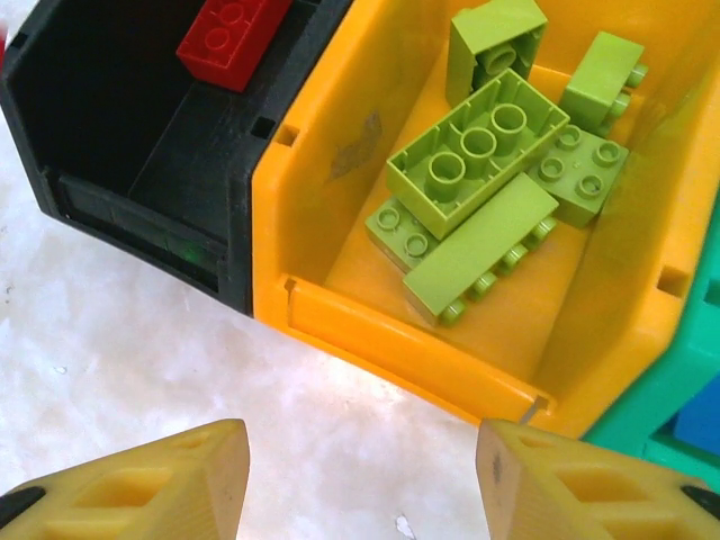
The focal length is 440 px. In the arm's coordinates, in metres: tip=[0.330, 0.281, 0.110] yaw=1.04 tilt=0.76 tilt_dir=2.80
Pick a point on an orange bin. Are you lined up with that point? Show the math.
Orange bin: at (566, 331)
Where the gripper would land, going straight down: (402, 423)
Gap right in the picture ≈ 0.064 m
Gap up in the picture ≈ 0.034 m
Picture right, in the arm's axes = (cos(yaw), sin(yaw)) = (cos(1.04), sin(1.04)) = (0.506, 0.862)
Picture up, in the arm's axes = (-sin(yaw), cos(yaw)) = (-0.862, 0.506)
Move = gap right × picture right + gap up × picture up = 0.064 × (0.506, 0.862) + 0.034 × (-0.862, 0.506) = (0.003, 0.072) m
Goal = tip + move = (0.330, 0.281) + (0.003, 0.072) = (0.333, 0.353) m
Distance to move = √(0.003² + 0.072²) = 0.072 m
Lined up (within 0.02 m)? 0.072 ≥ 0.02, so no
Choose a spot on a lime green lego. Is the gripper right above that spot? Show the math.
Lime green lego: at (503, 128)
Where the gripper would land, going straight down: (402, 423)
Gap right in the picture ≈ 0.045 m
Gap up in the picture ≈ 0.105 m
Picture right, in the arm's axes = (cos(yaw), sin(yaw)) = (cos(1.04), sin(1.04)) = (0.506, 0.862)
Picture up, in the arm's axes = (-sin(yaw), cos(yaw)) = (-0.862, 0.506)
Move = gap right × picture right + gap up × picture up = 0.045 × (0.506, 0.862) + 0.105 × (-0.862, 0.506) = (-0.068, 0.092) m
Goal = tip + move = (0.330, 0.281) + (-0.068, 0.092) = (0.262, 0.373) m
Distance to move = √((-0.068)² + 0.092²) = 0.114 m
Lined up (within 0.02 m)? 0.114 ≥ 0.02, so no
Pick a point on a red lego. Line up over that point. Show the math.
Red lego: at (226, 42)
Where the gripper would land, going straight down: (402, 423)
Gap right in the picture ≈ -0.079 m
Gap up in the picture ≈ 0.184 m
Picture right, in the arm's axes = (cos(yaw), sin(yaw)) = (cos(1.04), sin(1.04)) = (0.506, 0.862)
Picture up, in the arm's axes = (-sin(yaw), cos(yaw)) = (-0.862, 0.506)
Move = gap right × picture right + gap up × picture up = -0.079 × (0.506, 0.862) + 0.184 × (-0.862, 0.506) = (-0.199, 0.025) m
Goal = tip + move = (0.330, 0.281) + (-0.199, 0.025) = (0.131, 0.306) m
Distance to move = √((-0.199)² + 0.025²) = 0.201 m
Lined up before the move (within 0.02 m)? 0.201 ≥ 0.02, so no
